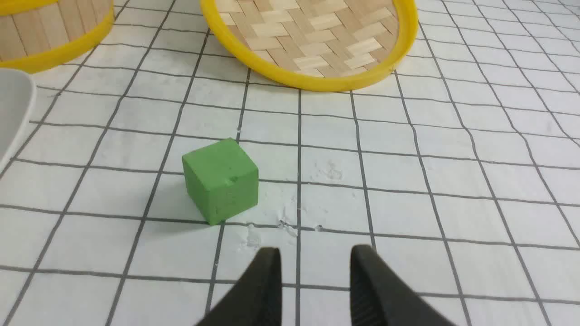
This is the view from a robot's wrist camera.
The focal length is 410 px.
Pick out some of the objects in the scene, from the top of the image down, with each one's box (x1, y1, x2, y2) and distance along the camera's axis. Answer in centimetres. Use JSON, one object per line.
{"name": "round woven bamboo tray", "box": [201, 0, 417, 91], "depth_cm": 39.5}
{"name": "round woven bamboo tray", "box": [0, 0, 114, 73], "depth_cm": 32.9}
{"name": "white bowl", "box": [0, 68, 36, 172], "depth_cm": 29.6}
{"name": "green cube", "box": [182, 138, 258, 225], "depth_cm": 23.5}

